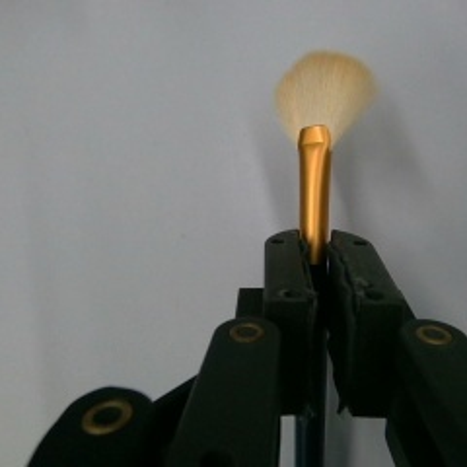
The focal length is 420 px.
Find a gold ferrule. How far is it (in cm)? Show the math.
Pixel: (314, 137)
Edges: (314, 127), (314, 263)
Apparent size = 263 - 127 = 136 px
Actual size ≈ 2.9 cm
Distance = focal length · actual size / apparent size = 420 · 2.9 / 136 = 9.0 cm
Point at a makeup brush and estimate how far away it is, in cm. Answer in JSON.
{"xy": [325, 92], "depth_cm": 8.6}
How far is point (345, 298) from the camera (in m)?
0.08
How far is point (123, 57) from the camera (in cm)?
15.8
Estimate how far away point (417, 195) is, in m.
0.13
